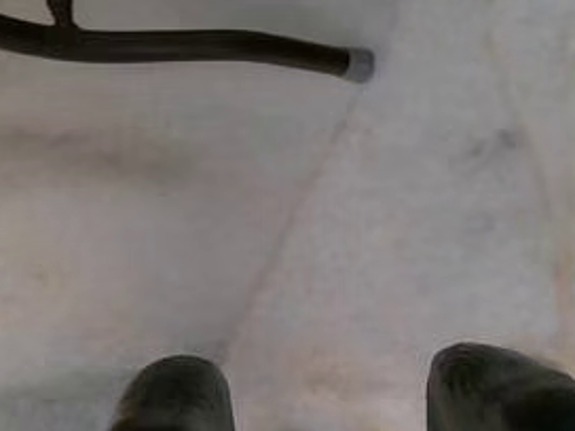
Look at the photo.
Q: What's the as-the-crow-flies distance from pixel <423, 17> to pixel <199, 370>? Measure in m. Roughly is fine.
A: approximately 0.65 meters
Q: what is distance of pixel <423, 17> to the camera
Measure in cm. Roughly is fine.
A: approximately 71 centimeters
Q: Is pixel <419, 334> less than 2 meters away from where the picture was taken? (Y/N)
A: Y
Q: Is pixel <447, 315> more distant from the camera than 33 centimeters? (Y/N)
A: Y
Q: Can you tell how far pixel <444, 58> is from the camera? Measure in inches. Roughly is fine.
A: approximately 28 inches
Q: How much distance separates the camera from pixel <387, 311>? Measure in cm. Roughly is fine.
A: approximately 65 centimeters
